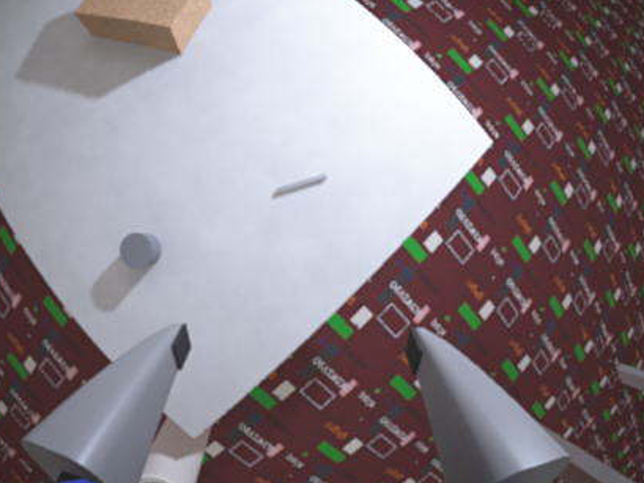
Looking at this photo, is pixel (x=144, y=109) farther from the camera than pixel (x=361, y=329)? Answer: No.
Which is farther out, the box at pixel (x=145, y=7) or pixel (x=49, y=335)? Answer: Pixel (x=49, y=335).
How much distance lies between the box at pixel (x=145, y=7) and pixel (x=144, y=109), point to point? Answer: 13.5 cm.
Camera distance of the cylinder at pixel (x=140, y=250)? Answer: 32.4 cm.
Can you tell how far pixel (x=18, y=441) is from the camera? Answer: 79.9 cm.
